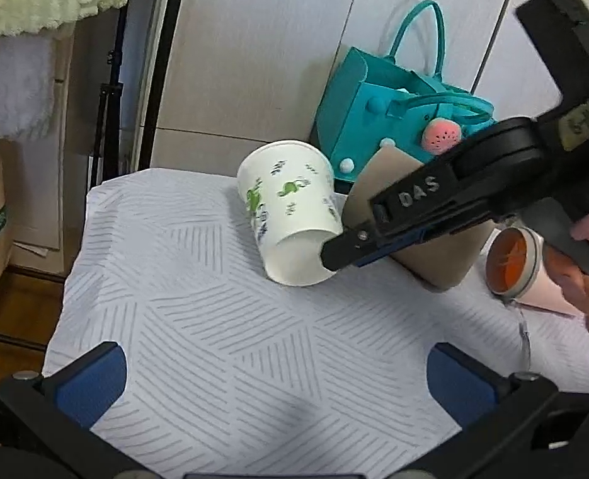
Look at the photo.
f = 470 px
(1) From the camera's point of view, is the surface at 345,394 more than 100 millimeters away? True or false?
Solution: true
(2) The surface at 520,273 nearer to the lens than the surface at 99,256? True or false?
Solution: false
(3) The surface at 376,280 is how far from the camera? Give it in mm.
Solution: Its depth is about 339 millimeters.
